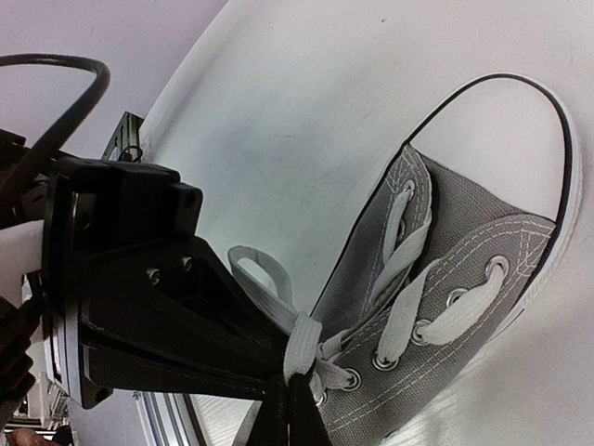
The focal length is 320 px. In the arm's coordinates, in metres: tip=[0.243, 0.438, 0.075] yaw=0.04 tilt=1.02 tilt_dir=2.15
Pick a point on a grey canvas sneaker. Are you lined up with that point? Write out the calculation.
Grey canvas sneaker: at (460, 234)
Where the gripper would land if it went straight down: (324, 378)
Offset right in the picture ≈ 0.051 m
Offset up in the picture ≈ 0.045 m
Picture right, in the arm's axes = (cos(yaw), sin(yaw)) = (cos(0.04), sin(0.04)) = (0.999, 0.040)
Picture up, in the arm's axes = (-sin(yaw), cos(yaw)) = (-0.040, 0.999)
Move = offset right × picture right + offset up × picture up = 0.051 × (0.999, 0.040) + 0.045 × (-0.040, 0.999) = (0.049, 0.047) m
Goal = tip + move = (0.243, 0.438) + (0.049, 0.047) = (0.292, 0.485) m
Distance to move = √(0.049² + 0.047²) = 0.068 m
Lined up (within 0.02 m)? 0.068 ≥ 0.02, so no
